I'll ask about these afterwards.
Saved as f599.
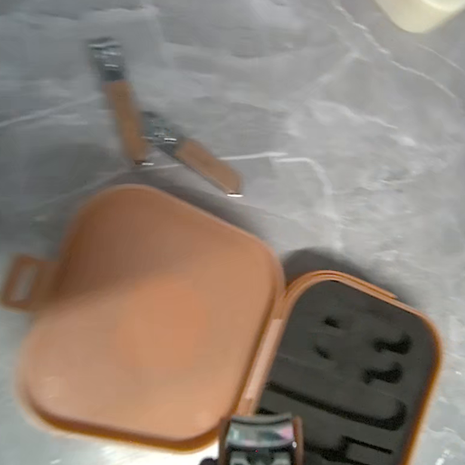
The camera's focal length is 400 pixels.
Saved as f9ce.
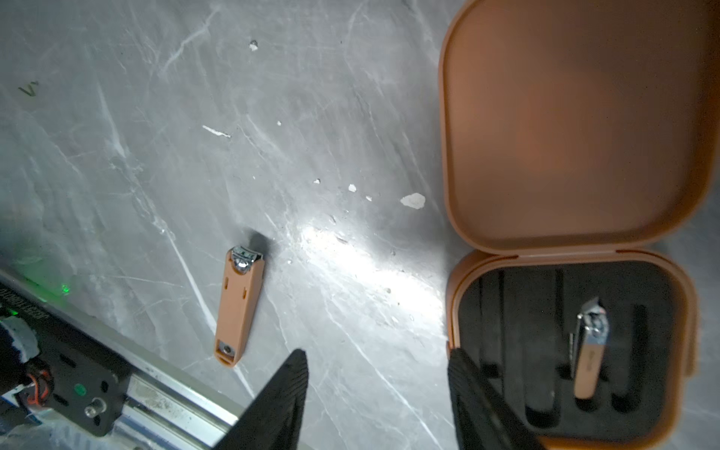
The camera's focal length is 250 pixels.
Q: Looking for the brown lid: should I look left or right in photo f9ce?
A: right
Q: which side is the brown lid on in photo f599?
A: left
